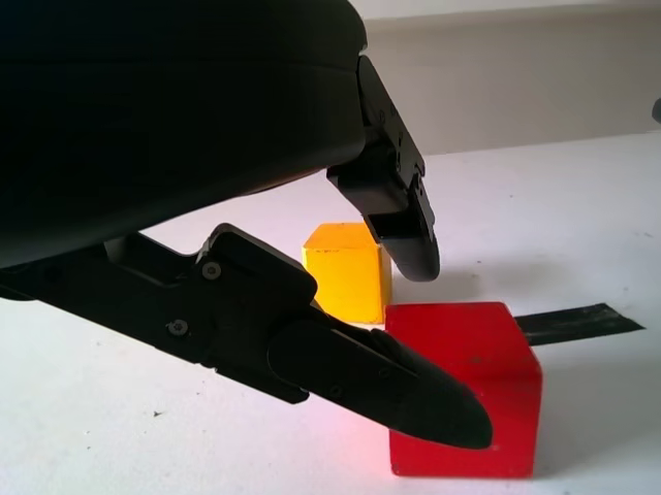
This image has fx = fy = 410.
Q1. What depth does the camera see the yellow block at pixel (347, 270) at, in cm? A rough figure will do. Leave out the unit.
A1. 24

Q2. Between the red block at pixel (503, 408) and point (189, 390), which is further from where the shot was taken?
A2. point (189, 390)

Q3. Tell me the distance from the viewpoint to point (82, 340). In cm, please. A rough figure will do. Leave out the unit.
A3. 25

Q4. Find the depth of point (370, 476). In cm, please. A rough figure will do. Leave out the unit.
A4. 15

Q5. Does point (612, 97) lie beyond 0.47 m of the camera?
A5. yes

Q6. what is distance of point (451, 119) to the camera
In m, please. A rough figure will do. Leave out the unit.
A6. 0.60

